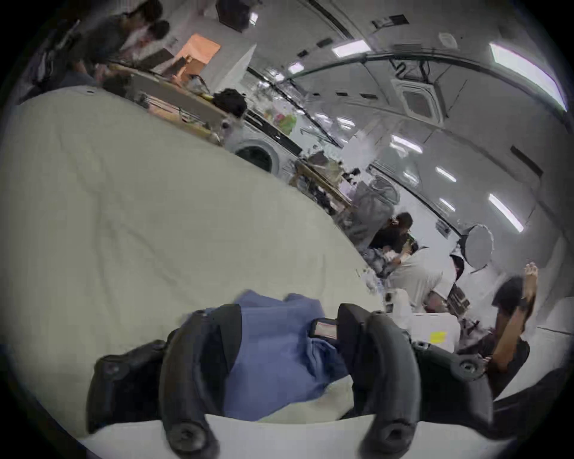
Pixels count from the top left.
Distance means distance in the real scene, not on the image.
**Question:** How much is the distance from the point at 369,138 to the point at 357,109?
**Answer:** 79.3 in

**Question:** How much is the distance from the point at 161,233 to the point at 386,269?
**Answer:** 63.3 in

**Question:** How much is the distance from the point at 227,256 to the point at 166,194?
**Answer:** 7.2 in

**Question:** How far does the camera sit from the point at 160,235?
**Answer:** 8.6 in

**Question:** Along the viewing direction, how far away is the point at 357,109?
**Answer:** 245.0 in

